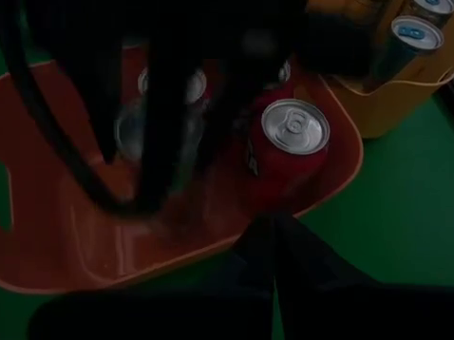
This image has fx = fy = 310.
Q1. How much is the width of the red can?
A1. approximately 6.1 centimetres

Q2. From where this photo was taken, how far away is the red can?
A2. approximately 23.5 centimetres

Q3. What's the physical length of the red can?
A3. approximately 9.2 centimetres

